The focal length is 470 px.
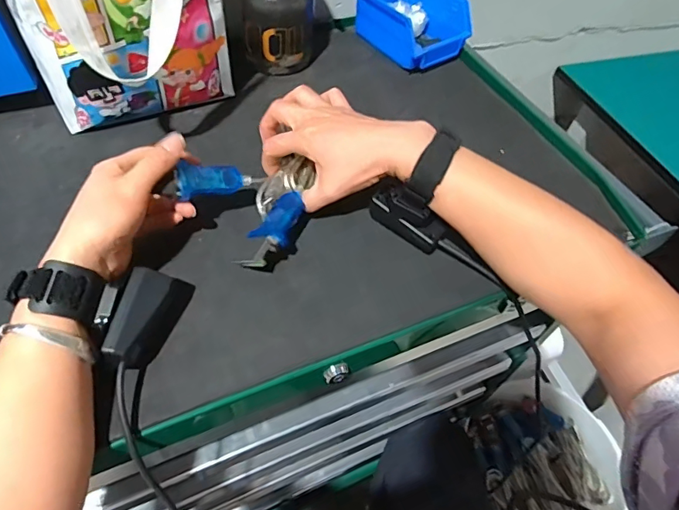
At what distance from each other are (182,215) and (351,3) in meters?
0.463

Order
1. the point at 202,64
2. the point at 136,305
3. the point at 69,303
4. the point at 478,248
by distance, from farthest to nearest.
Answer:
the point at 202,64 > the point at 478,248 > the point at 136,305 > the point at 69,303

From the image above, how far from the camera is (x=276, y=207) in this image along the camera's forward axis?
41.5cm

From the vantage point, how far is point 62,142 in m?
0.490

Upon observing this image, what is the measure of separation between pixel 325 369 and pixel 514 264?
17.2cm

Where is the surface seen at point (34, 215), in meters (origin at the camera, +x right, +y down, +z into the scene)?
(-0.284, -0.037, 0.423)

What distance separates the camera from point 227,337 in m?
0.375

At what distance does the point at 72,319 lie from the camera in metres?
0.302

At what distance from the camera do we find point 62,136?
0.495 meters

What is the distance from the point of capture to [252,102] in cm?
56.0

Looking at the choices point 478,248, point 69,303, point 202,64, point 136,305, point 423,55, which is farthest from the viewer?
point 423,55

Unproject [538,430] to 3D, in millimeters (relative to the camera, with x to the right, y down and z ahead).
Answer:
(396, 349, 971)

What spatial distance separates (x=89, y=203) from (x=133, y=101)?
0.201 m

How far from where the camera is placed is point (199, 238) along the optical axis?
0.427m

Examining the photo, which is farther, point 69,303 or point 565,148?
point 565,148

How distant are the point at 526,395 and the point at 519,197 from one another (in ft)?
2.427

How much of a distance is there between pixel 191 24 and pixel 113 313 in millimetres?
295

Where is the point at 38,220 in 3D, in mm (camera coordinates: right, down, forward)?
(-278, -32, 421)

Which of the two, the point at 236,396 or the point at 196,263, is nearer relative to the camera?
the point at 236,396

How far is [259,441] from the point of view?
1.575 feet

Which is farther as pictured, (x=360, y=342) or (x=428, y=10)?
(x=428, y=10)

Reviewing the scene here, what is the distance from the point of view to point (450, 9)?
0.627 metres

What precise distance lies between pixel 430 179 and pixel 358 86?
275mm
